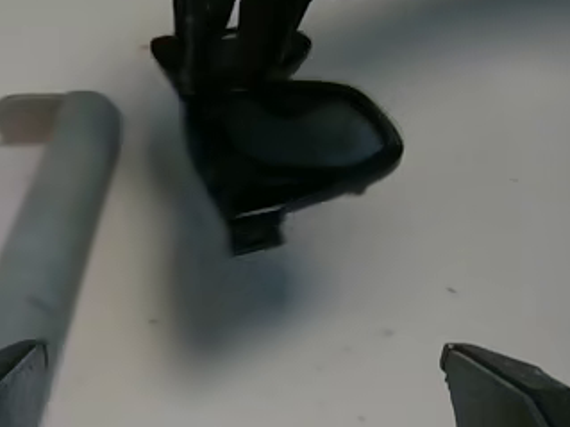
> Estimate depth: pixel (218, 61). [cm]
Looks like 19.7 centimetres.
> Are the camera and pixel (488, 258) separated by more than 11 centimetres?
Yep.
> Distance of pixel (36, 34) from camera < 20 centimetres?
Nope.
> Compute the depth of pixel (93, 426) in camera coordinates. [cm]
It's about 18.5 centimetres away.
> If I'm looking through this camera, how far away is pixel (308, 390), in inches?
7.8 inches, roughly.
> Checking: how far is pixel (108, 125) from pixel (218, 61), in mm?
Around 88 millimetres.
